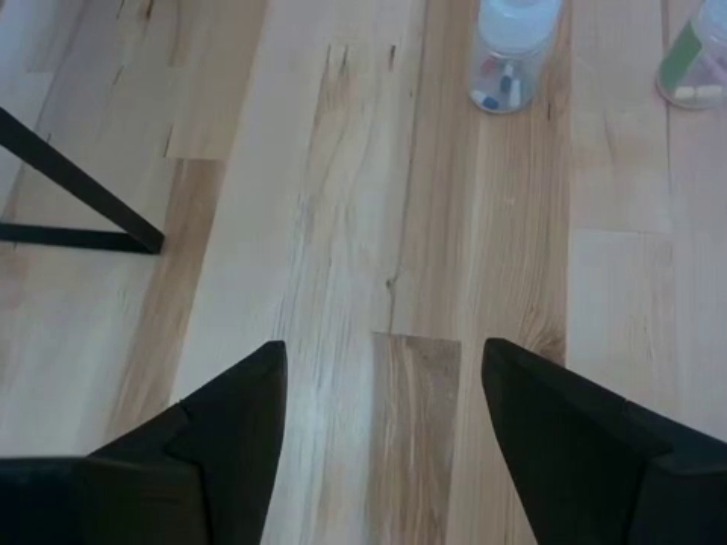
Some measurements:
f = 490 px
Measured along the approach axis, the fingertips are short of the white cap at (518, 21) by 128 mm.
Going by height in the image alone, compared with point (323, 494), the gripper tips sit higher.
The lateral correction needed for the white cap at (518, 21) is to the right.
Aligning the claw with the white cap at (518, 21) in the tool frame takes 63 mm right and 86 mm up.
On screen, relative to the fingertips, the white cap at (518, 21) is higher.
